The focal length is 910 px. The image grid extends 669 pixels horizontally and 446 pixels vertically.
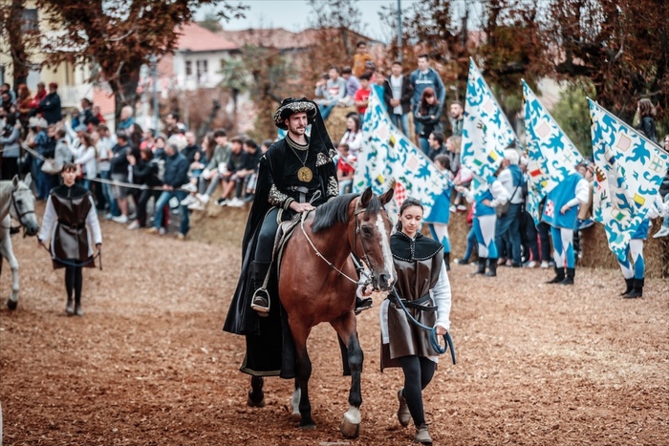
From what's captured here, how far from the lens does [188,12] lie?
42.1 feet

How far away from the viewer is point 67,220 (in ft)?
46.2

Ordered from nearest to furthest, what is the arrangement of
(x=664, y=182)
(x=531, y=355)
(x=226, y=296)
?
(x=531, y=355) < (x=664, y=182) < (x=226, y=296)

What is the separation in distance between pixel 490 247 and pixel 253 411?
7.16 meters

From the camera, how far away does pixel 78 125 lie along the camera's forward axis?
2644 cm

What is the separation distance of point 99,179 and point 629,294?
51.7ft

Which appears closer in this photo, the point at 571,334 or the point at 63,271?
the point at 571,334

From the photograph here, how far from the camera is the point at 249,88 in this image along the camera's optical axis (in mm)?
52000

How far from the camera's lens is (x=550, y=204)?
14172 mm

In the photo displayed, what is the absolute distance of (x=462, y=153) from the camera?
49.1 feet

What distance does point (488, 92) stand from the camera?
1485 cm

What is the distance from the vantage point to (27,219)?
14469 millimetres

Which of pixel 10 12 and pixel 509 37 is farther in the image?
pixel 509 37

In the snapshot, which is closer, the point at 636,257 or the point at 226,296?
the point at 636,257

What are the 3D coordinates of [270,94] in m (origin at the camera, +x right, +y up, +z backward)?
(-2.43, 4.93, -34.75)

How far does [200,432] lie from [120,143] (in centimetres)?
1606

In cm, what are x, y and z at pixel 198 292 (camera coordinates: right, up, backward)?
(-256, -131, -1706)

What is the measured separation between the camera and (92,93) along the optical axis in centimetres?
6650

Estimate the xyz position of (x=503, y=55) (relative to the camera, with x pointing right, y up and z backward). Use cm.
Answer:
(369, 366, -1991)

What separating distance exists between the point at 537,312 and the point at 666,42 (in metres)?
5.09

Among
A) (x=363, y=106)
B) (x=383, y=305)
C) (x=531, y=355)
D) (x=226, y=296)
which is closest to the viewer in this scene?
(x=383, y=305)

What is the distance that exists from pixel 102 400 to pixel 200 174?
13.4m

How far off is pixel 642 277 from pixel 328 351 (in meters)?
4.40
